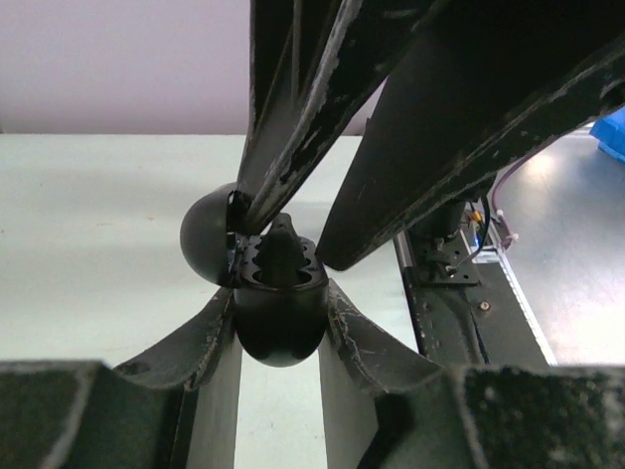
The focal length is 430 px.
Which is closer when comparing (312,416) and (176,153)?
(312,416)

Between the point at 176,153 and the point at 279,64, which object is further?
the point at 176,153

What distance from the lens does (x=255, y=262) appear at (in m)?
0.109

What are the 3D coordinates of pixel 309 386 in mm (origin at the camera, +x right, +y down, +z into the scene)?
(-3, 145, 409)

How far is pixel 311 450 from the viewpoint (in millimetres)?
365

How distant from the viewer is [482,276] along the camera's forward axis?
0.515 m

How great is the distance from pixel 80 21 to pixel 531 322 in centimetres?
78.1

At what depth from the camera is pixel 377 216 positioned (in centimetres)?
10.8

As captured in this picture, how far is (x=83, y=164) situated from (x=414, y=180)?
70.5 centimetres

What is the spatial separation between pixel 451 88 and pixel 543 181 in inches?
26.14

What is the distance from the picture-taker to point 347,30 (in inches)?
2.78

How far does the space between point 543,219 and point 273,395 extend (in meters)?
0.443

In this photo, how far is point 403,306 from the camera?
19.10 inches

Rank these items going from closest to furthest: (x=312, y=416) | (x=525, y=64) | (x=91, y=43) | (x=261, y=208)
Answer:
(x=525, y=64) → (x=261, y=208) → (x=312, y=416) → (x=91, y=43)

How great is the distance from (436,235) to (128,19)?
0.587 metres

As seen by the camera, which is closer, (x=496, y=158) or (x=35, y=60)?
(x=496, y=158)

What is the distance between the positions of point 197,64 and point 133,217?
30.7cm

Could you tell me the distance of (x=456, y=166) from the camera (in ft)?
0.307

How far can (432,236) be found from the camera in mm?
549

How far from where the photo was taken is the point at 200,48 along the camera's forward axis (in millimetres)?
705

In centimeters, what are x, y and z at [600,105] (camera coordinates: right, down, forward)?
(5.7, -2.5, 8.7)

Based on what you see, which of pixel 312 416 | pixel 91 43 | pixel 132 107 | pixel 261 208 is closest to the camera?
pixel 261 208

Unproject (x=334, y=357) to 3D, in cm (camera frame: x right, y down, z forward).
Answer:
(0.5, 2.6, 9.2)
